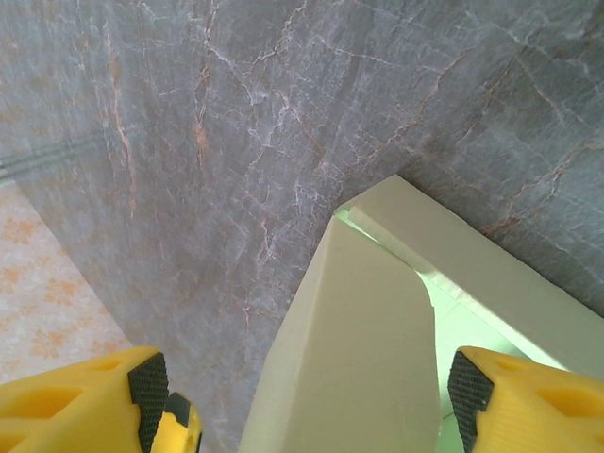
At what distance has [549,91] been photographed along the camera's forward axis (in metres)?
0.117

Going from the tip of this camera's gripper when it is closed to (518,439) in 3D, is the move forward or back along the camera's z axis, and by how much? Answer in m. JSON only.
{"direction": "back", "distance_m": 0.029}

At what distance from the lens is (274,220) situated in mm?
237

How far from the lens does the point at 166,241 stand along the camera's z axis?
35.8 centimetres

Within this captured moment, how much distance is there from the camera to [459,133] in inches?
5.56

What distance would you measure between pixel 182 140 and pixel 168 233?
11.6 centimetres

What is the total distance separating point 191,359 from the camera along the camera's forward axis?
0.475 metres

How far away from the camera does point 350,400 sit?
98 mm

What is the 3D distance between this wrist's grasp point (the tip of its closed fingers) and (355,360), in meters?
0.019

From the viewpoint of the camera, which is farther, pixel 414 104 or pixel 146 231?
pixel 146 231

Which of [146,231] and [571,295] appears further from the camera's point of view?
[146,231]

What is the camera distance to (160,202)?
0.327 metres

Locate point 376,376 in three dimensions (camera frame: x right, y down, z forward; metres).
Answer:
(0.020, 0.044, 0.105)

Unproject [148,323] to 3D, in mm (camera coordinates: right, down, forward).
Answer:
(-225, 143, 527)

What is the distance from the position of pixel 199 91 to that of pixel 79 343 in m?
0.651

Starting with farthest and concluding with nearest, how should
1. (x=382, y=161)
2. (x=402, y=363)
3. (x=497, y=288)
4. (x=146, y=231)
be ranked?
1. (x=146, y=231)
2. (x=382, y=161)
3. (x=497, y=288)
4. (x=402, y=363)

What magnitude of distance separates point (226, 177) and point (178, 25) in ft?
0.308

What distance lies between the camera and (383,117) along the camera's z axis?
15.8cm

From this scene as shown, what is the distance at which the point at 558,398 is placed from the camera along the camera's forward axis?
70 mm

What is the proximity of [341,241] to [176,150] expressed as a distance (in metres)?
0.185

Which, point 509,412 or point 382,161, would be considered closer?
point 509,412

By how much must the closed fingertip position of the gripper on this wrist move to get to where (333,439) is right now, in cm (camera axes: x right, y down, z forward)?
(0.6, 1.7, -0.5)

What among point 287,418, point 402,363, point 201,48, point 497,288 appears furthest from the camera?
point 201,48

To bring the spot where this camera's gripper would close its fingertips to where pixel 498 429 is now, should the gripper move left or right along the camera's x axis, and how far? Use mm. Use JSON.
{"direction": "right", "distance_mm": 37}

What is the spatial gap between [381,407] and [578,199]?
97 mm

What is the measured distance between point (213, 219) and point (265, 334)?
0.357ft

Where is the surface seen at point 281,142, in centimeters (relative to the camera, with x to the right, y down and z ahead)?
(-1.3, -4.4, 20.2)
